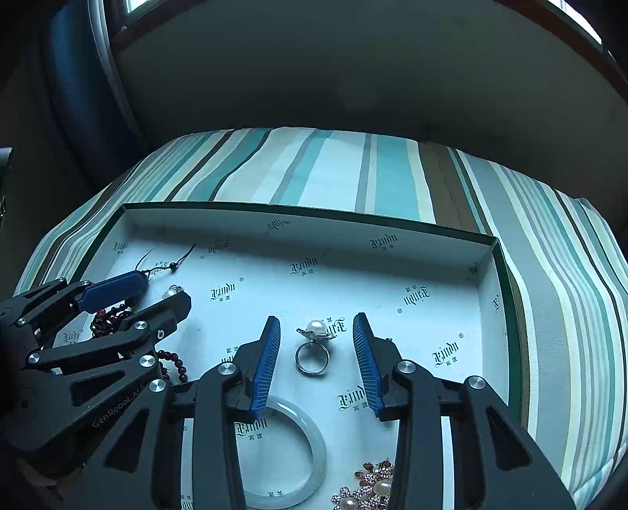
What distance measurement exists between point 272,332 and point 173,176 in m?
0.318

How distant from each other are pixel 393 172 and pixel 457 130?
15.04 inches

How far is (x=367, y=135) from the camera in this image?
310mm

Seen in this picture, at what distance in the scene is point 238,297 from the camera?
154mm

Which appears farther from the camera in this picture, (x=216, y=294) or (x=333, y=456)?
(x=216, y=294)

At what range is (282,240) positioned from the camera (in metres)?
0.171

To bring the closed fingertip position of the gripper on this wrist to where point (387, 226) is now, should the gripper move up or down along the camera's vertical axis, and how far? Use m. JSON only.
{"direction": "up", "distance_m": 0.059}

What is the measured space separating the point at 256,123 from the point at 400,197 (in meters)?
0.510

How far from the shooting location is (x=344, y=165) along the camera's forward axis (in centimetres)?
23.9

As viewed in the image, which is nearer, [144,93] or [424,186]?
[424,186]

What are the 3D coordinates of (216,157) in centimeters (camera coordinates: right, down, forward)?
(-14.9, -15.5, 31.0)

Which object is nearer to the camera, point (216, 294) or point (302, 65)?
point (216, 294)

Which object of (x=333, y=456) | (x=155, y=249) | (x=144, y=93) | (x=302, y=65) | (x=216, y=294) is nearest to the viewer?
(x=333, y=456)

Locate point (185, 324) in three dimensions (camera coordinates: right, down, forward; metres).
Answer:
(-0.090, 0.042, 0.144)

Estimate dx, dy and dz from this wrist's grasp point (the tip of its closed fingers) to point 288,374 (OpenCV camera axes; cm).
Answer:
(-1.7, 2.6, -0.6)

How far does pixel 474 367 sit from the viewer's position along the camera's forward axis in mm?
113

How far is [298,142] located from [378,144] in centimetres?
10.6

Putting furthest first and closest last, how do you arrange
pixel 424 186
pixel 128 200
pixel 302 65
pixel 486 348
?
1. pixel 302 65
2. pixel 128 200
3. pixel 424 186
4. pixel 486 348

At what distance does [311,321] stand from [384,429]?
77mm

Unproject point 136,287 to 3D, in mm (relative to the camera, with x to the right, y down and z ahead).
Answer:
(-139, 19, 146)

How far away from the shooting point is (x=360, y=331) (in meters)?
0.103

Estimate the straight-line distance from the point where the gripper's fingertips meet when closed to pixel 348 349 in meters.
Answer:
0.021

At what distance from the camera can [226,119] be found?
21.36 inches

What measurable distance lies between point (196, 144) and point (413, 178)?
36.5 cm

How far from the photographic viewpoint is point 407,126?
18.45 inches

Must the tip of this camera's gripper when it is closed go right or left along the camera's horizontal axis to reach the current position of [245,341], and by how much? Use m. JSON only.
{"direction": "left", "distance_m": 0.044}

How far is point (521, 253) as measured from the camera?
0.173 meters
